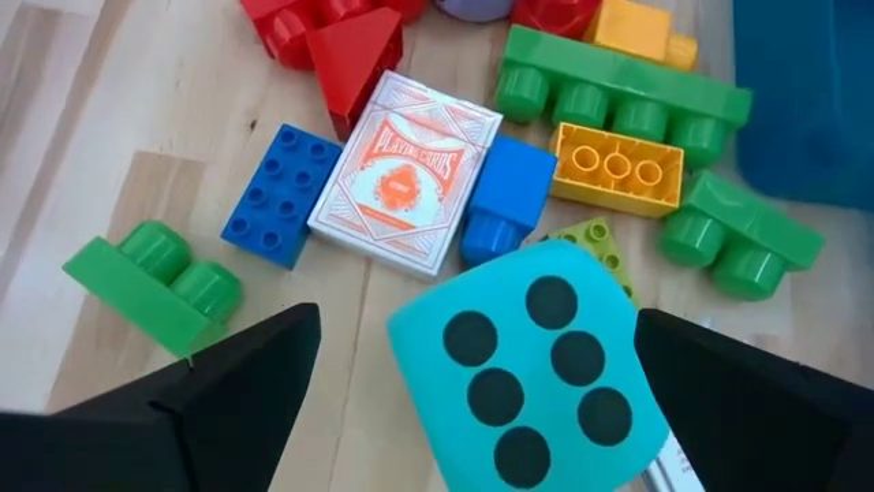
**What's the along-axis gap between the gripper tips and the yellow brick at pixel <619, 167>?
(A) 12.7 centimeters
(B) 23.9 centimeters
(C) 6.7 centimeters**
(A)

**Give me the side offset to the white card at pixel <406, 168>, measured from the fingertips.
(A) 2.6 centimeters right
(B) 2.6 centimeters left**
(B)

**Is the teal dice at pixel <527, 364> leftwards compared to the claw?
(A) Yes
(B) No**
(B)

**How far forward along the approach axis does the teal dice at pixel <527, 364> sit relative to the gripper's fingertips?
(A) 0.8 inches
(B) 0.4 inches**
(A)

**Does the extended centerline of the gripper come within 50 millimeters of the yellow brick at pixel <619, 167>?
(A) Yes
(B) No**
(B)

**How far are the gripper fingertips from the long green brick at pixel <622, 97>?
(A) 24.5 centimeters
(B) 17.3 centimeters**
(B)

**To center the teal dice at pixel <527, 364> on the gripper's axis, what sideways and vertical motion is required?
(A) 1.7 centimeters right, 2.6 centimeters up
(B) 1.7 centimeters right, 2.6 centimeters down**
(B)

